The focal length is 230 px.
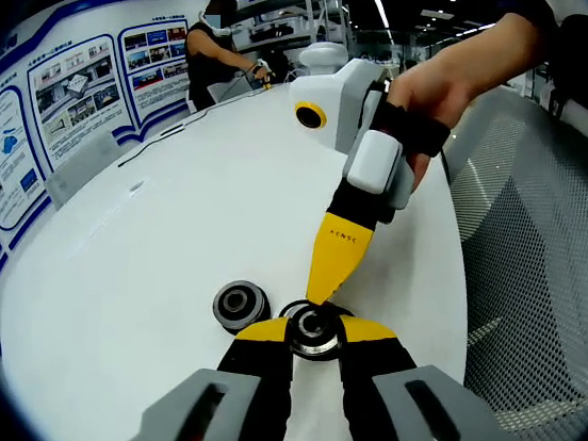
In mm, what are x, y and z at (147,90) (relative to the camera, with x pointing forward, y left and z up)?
(1659, 1538, 1305)

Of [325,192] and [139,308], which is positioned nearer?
[139,308]

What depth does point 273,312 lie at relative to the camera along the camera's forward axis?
0.546 ft

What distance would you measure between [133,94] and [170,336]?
7.951 ft

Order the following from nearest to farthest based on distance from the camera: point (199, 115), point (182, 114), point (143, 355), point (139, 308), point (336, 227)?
point (336, 227), point (143, 355), point (139, 308), point (199, 115), point (182, 114)

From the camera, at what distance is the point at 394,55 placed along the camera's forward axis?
3953 mm

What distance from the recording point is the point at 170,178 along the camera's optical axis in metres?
0.416

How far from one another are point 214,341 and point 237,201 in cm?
18.9

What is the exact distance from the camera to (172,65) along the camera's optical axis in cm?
178.6

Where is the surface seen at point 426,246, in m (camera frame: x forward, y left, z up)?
(0.186, -0.125, -0.026)

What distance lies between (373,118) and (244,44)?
2853mm

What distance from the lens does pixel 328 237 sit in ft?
0.369

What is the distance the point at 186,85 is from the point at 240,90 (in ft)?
3.890

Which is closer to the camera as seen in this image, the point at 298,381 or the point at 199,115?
the point at 298,381

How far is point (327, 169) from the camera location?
322mm

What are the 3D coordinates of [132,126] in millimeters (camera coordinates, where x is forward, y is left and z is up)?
(1667, 1626, 905)

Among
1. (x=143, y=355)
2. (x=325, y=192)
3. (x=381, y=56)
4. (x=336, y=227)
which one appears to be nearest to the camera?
(x=336, y=227)

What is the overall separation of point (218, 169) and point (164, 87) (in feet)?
7.666

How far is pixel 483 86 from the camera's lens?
0.106 meters

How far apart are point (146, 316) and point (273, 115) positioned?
2.099 feet

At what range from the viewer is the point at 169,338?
6.13 inches

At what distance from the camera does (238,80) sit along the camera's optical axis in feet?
4.667

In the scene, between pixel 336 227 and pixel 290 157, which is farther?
pixel 290 157
